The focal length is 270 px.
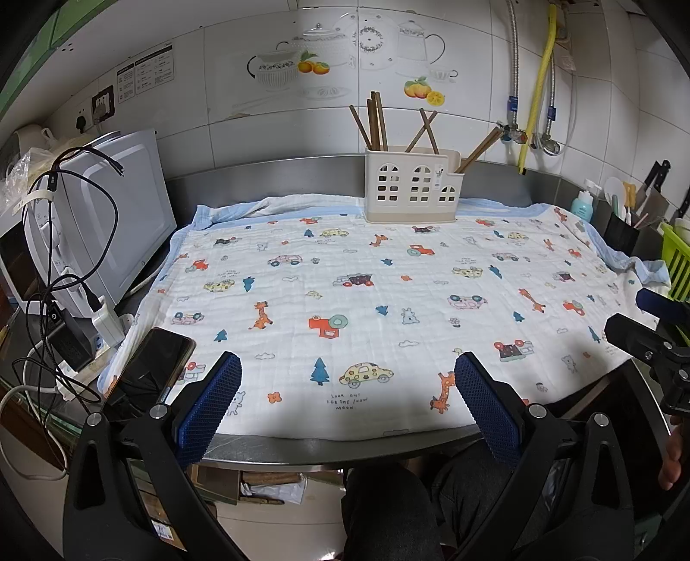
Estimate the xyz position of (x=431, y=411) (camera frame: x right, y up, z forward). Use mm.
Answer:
(75, -119, 212)

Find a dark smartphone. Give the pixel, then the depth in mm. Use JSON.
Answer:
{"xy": [151, 367], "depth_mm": 229}

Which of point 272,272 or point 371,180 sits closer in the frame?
point 272,272

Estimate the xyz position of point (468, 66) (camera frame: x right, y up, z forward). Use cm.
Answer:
(28.2, 49.7, 42.2)

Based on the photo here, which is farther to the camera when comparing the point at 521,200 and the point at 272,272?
the point at 521,200

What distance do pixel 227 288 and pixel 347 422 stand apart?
24.8 cm

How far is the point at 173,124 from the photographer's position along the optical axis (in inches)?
16.91

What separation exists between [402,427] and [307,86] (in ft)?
1.953

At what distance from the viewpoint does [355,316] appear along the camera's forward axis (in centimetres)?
30.9

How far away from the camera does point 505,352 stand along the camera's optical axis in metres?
0.257

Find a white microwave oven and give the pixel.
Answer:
(107, 223)

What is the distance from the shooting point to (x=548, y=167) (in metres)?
0.584

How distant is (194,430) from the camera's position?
64mm

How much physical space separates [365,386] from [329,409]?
41mm

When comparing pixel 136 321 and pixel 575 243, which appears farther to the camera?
pixel 575 243

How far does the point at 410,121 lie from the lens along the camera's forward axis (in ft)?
1.671

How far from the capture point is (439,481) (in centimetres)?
29.3

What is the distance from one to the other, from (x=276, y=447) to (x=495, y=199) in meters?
0.730

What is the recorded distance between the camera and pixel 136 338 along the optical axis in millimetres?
245
